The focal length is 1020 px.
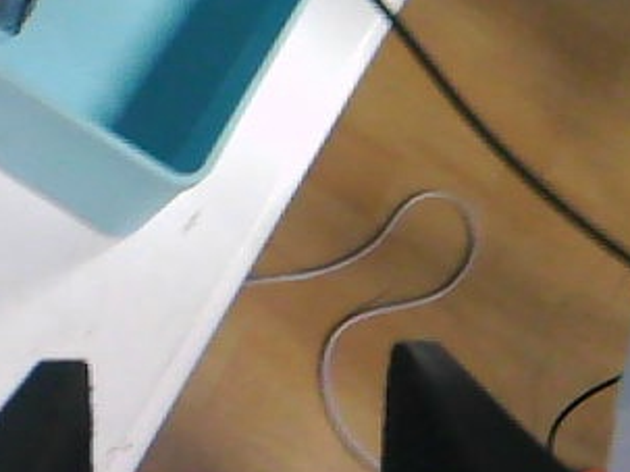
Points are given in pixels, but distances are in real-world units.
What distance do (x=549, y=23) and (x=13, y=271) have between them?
136.7cm

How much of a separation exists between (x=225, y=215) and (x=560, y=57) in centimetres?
126.2

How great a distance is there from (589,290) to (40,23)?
1271 millimetres

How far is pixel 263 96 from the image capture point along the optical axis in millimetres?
542

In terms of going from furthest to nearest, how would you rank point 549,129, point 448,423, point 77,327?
1. point 549,129
2. point 77,327
3. point 448,423

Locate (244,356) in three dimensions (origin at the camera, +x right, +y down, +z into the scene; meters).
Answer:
(-0.097, 0.163, 1.418)

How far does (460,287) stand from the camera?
1.549 metres

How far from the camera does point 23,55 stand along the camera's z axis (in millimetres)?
484

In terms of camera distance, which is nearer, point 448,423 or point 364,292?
point 448,423

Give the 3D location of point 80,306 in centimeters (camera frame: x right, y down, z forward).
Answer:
(-10.9, 3.3, 47.3)

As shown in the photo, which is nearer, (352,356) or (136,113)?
(136,113)

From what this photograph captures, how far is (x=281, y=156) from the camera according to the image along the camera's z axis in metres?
0.536

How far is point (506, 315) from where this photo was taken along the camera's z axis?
1563mm

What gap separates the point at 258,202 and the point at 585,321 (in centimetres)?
117.0

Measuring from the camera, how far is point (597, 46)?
1.699m

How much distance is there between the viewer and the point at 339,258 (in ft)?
4.900

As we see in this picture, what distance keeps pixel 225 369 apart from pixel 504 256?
0.475 m

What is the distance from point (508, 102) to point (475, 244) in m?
0.228

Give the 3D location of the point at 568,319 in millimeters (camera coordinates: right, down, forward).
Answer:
(382, 122, 1593)

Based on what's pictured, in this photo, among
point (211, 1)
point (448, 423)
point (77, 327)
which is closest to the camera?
point (448, 423)

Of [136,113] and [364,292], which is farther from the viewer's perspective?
[364,292]

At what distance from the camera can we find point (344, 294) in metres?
1.507

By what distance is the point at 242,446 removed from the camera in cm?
138.0
